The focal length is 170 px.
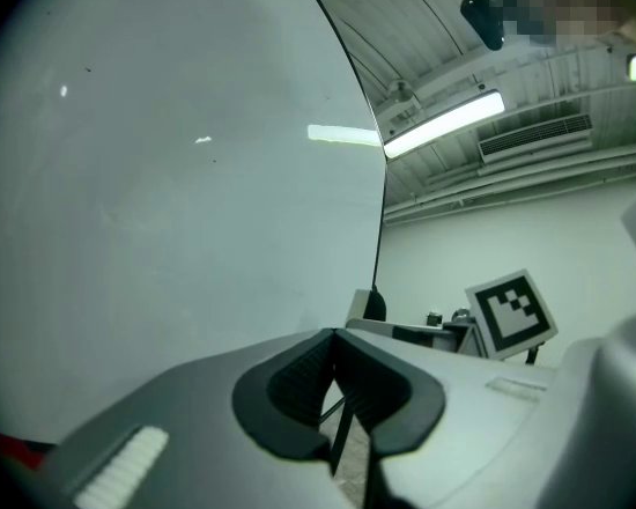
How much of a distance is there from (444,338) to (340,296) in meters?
0.224

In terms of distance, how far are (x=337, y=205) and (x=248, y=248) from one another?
0.183 metres

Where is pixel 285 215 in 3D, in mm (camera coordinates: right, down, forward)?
(-37, -43, 192)

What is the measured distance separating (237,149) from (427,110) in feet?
5.658

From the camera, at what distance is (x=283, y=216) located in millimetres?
191

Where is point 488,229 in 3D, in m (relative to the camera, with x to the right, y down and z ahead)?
(1.804, -0.250, 1.349)

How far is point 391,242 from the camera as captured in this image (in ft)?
7.585

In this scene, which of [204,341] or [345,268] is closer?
[204,341]

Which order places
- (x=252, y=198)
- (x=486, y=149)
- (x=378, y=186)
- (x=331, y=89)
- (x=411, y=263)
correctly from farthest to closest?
(x=411, y=263), (x=486, y=149), (x=378, y=186), (x=331, y=89), (x=252, y=198)

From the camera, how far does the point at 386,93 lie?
1.036 meters

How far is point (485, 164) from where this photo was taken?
44.20 inches

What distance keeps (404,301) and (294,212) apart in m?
2.110

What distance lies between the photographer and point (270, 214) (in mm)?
174

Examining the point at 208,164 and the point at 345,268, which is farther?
the point at 345,268

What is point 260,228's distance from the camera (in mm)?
167

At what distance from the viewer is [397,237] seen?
226.3cm

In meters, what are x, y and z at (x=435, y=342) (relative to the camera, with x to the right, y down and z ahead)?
(0.093, 0.074, 0.115)

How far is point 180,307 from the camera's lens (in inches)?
4.34

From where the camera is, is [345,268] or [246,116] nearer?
[246,116]

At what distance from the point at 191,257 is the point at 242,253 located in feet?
0.146

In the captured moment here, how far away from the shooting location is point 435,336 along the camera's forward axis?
116mm

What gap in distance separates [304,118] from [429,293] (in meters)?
2.072

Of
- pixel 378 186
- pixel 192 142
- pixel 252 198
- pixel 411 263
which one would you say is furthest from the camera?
pixel 411 263
